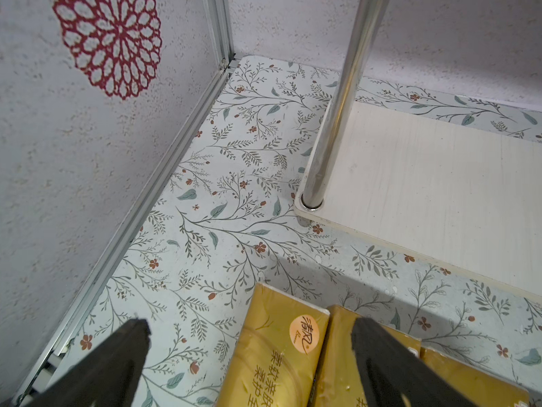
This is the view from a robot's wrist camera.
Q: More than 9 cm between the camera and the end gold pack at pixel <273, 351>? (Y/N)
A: Y
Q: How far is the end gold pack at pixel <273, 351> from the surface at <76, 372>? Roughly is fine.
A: 19 cm
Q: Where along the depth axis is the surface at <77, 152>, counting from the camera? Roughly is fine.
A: 29 cm
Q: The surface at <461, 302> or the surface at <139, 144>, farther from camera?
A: the surface at <139, 144>
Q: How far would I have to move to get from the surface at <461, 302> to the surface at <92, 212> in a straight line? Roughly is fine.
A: 53 cm
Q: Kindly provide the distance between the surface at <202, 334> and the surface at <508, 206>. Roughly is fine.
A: 40 cm
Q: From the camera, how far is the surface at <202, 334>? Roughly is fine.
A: 29 cm
